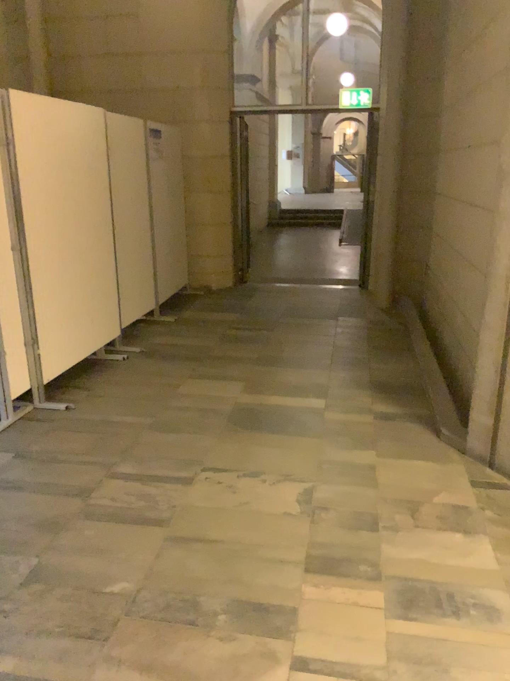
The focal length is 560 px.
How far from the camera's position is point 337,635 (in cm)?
187

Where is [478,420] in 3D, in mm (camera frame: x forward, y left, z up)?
(3004, -1194, -464)

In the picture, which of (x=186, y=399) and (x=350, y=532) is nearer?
(x=350, y=532)

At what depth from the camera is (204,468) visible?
9.60 feet

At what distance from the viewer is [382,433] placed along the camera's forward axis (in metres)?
3.31

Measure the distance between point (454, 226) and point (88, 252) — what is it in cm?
281

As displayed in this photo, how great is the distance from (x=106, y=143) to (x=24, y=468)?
2636mm

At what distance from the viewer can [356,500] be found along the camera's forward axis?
2646 mm

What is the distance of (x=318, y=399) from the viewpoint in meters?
3.79

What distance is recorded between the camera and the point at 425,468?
2.92 m

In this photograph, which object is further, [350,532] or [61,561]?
[350,532]

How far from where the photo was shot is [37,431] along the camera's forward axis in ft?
11.0

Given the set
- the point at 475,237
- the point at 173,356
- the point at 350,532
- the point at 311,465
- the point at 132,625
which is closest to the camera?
the point at 132,625

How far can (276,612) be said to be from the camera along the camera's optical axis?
1.97 meters

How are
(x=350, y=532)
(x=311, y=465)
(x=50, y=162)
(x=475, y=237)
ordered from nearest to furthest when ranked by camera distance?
(x=350, y=532) → (x=311, y=465) → (x=50, y=162) → (x=475, y=237)

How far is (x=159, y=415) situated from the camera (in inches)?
140

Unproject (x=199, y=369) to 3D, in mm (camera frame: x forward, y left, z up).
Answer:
(4328, 420, -282)

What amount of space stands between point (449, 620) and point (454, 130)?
3.71 metres

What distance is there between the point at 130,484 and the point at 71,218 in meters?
2.04

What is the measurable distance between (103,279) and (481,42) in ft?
10.6

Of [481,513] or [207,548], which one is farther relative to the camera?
[481,513]

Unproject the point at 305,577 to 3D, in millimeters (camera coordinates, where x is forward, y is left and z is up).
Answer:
(2139, -196, -925)

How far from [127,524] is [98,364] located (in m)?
2.16
